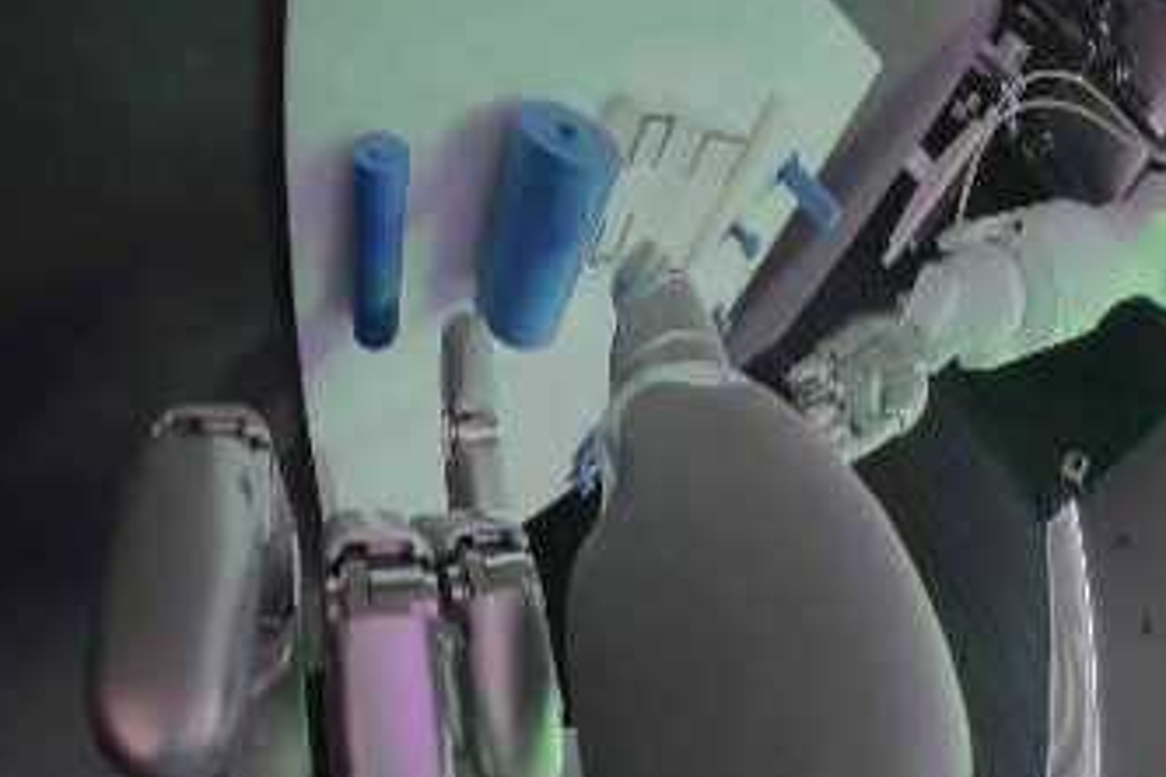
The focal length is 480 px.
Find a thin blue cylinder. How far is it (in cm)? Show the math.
Pixel: (379, 239)
Endpoints: (379, 134), (379, 348)
Size in pixels = 348 - 134 = 214 px
Physical size ≈ 4.7 cm
Depth = focal length * physical size / size in pixels = 480 * 4.7 / 214 = 10.5 cm
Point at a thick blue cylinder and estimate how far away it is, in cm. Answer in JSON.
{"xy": [526, 222], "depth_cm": 12.5}
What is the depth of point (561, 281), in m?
0.141
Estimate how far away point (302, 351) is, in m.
0.124
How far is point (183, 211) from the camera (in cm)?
7.7
